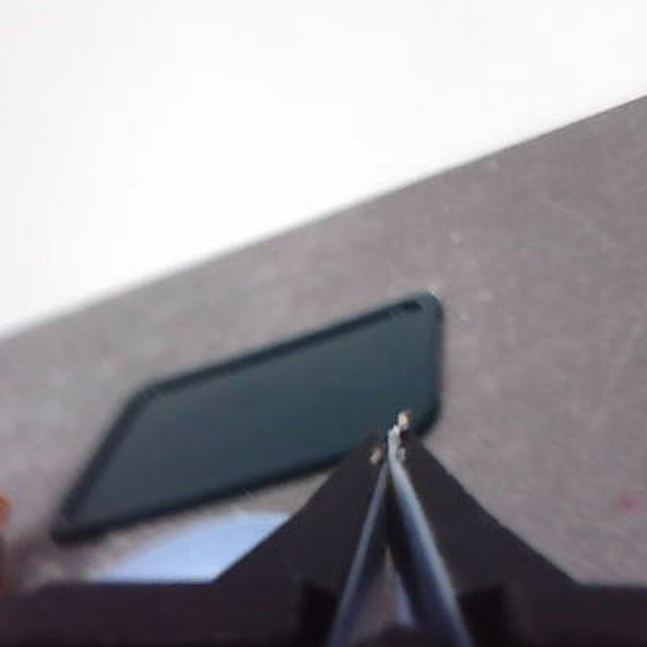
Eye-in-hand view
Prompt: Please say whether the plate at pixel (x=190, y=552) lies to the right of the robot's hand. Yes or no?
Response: No

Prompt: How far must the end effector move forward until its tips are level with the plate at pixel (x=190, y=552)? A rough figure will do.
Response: 0.18 m

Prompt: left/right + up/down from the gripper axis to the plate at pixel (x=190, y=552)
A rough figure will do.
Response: Left: 0.10 m, down: 0.17 m

